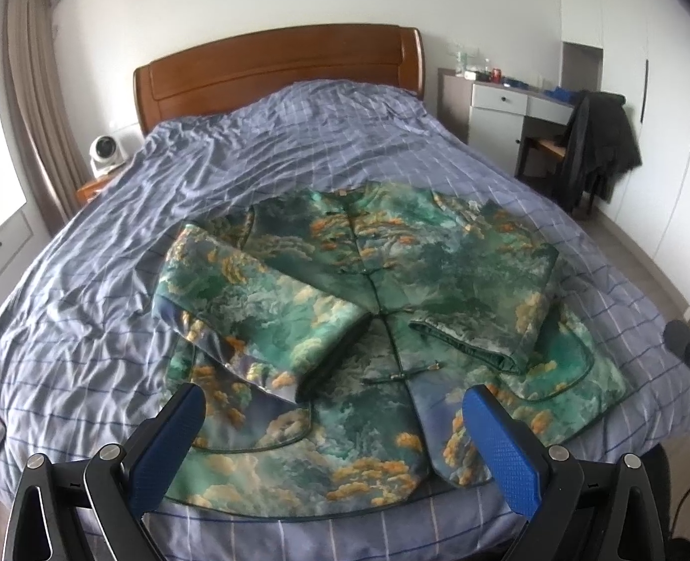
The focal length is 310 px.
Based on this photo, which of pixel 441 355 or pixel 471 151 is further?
pixel 471 151

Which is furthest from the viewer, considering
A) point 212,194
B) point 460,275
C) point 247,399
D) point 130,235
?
point 212,194

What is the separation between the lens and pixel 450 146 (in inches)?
42.00

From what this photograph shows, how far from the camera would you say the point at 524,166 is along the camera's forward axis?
2.004 metres

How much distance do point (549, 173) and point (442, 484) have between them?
294.4cm

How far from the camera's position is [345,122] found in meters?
1.325

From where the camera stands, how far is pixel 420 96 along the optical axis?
5.599 feet

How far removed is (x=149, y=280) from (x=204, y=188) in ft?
1.346

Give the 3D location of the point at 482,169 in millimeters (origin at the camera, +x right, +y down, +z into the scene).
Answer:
(435, -357, 866)

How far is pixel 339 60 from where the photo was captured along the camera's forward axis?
1525mm

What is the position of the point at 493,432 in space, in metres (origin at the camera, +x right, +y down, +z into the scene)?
(0.050, 0.049, 0.085)

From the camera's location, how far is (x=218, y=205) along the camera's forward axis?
0.676 meters

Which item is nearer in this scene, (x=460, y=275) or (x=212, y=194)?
(x=460, y=275)

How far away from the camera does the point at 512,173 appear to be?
1.828 meters

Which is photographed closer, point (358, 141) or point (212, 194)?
point (212, 194)

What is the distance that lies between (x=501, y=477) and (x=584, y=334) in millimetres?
374

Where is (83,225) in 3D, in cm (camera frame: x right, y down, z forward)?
(-81.2, -19.0, 69.7)

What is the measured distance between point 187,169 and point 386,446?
109.6 centimetres

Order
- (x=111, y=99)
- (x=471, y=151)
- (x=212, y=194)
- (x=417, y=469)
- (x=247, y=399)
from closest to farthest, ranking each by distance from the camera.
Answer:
(x=417, y=469)
(x=247, y=399)
(x=212, y=194)
(x=471, y=151)
(x=111, y=99)

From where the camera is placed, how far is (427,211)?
58.4cm

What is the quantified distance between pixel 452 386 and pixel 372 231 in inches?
12.87

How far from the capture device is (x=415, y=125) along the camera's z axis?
1280 millimetres

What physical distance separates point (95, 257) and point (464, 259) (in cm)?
78.9
